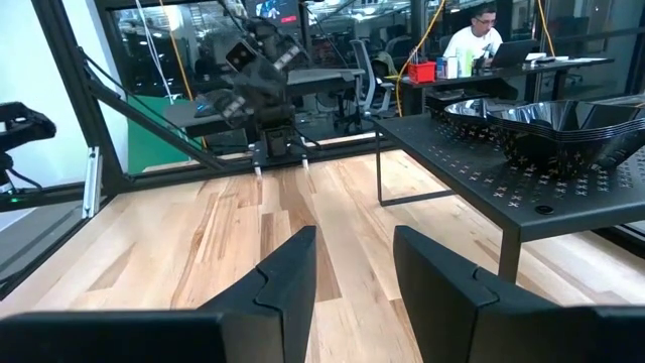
Q: Where along the depth axis is the surface at (390,286), counting from the camera in m?
A: around 0.35 m
Q: Which of the surface at (162,59) or the surface at (547,151) is the shorter distance from the camera?
A: the surface at (547,151)
Q: Between the surface at (438,70) and the surface at (13,190), which is further from where the shot was taken?
A: the surface at (438,70)
